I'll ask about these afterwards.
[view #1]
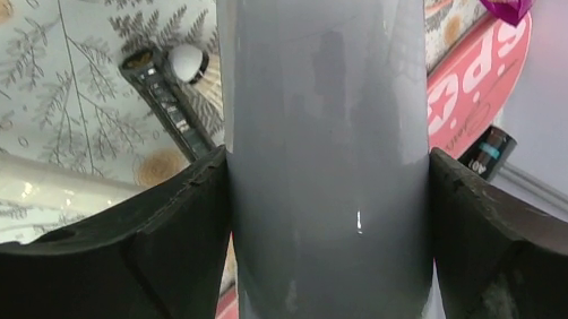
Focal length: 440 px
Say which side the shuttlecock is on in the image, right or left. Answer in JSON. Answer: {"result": "left"}
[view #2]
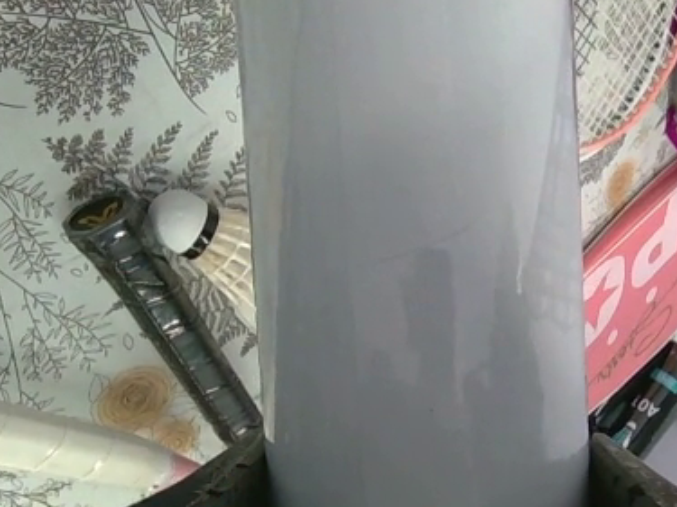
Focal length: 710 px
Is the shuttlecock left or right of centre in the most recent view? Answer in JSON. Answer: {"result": "left"}
